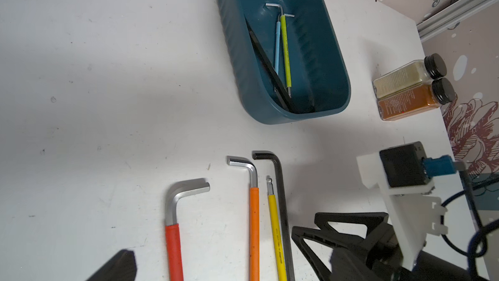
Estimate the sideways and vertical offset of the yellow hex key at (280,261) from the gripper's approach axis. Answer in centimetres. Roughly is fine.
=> 6 cm to the right / 16 cm down.
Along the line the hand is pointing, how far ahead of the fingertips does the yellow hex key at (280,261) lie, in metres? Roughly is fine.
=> 0.11 m.
